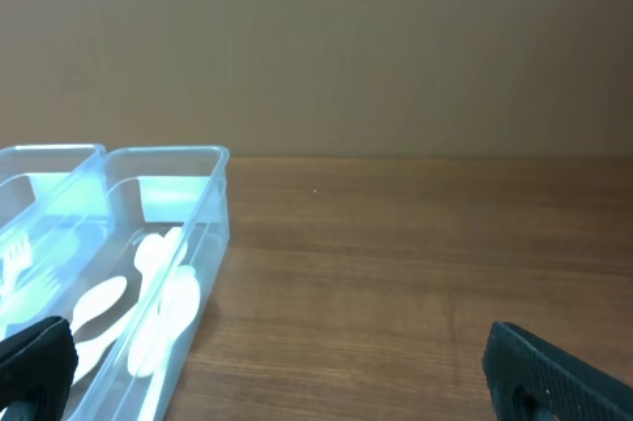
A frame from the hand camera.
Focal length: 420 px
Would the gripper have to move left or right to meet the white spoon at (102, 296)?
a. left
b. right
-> a.
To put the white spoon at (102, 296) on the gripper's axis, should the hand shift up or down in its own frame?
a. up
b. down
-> b.
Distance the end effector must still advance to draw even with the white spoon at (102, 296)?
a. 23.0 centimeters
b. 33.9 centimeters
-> a.
